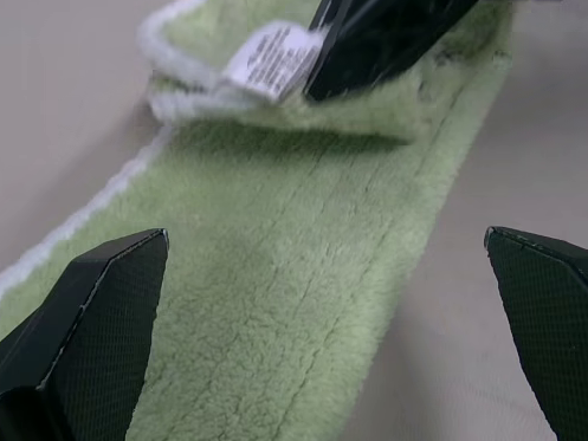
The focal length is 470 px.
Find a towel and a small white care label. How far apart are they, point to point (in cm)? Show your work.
Towel: at (299, 231), depth ≈ 15.6 cm
Small white care label: at (278, 54), depth ≈ 14.2 cm
Offset across the image ≈ 5.5 cm
Depth offset = 15.6 − 14.2 = 1.4 cm
Straight-line distance = √(offset across the image² + depth offset²) = √(5.5² + 1.4²) = 5.7 cm
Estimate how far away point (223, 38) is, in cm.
17.5
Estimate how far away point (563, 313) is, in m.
0.075
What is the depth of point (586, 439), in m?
0.069
